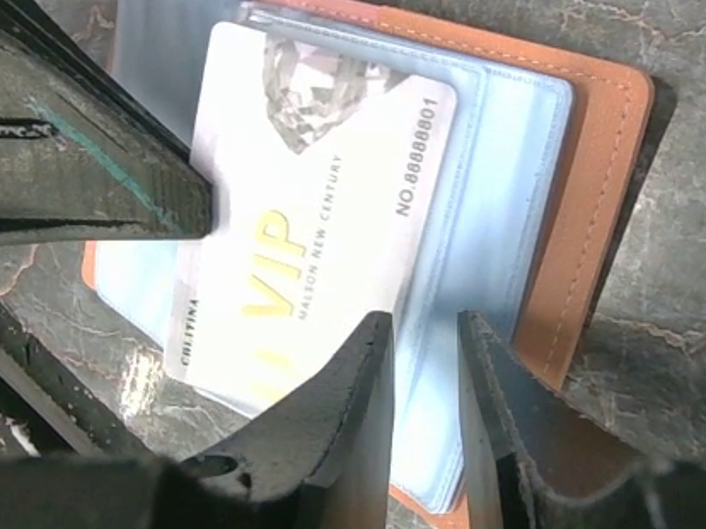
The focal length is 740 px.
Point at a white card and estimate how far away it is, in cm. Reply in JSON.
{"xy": [318, 144], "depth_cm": 15.6}
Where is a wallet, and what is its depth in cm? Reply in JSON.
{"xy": [609, 86], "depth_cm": 13.9}
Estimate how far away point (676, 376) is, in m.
0.136
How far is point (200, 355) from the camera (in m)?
0.173
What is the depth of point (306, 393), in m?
0.099
